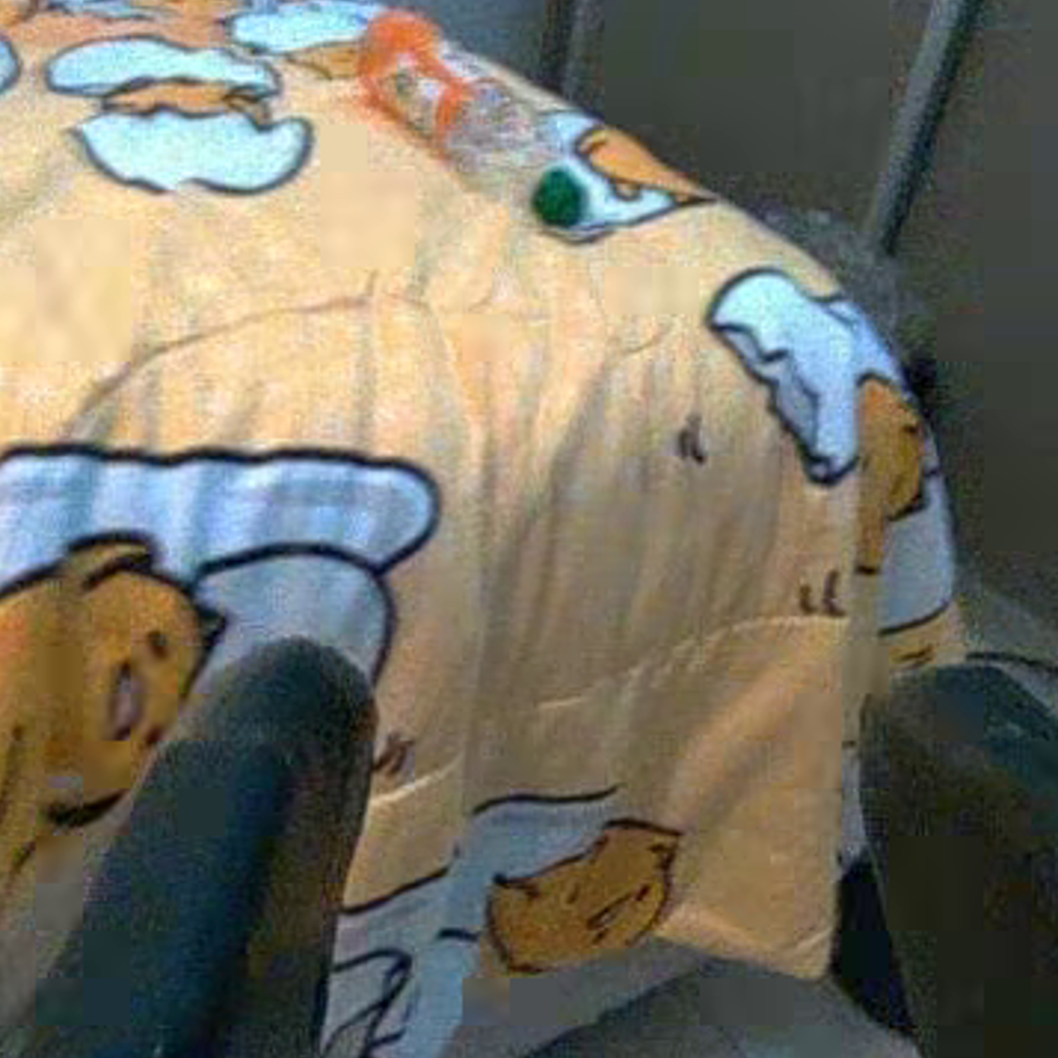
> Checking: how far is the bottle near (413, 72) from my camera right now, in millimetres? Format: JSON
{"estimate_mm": 667}
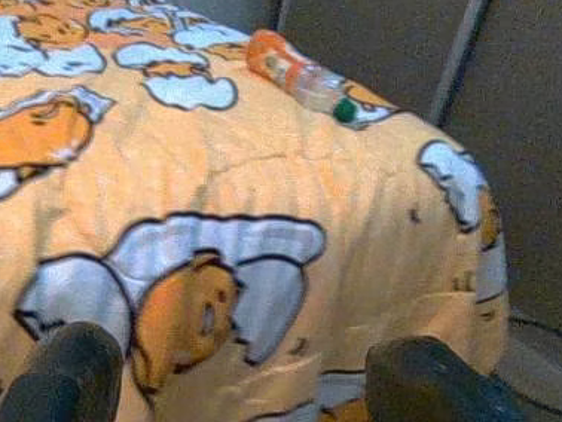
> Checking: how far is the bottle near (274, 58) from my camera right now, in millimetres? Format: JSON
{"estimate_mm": 764}
